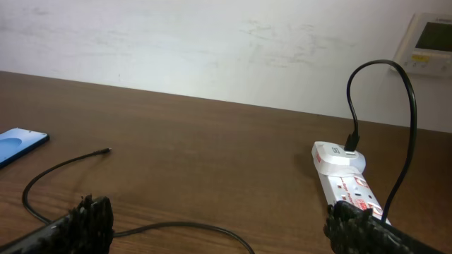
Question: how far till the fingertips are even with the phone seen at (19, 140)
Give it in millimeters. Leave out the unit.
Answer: 262

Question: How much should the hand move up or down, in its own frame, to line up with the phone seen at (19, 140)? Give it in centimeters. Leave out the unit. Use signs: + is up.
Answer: -10.9

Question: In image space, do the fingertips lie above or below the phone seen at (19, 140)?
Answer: below

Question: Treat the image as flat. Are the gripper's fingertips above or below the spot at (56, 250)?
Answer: above

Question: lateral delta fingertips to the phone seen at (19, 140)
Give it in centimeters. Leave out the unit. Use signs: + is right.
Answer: -34.5

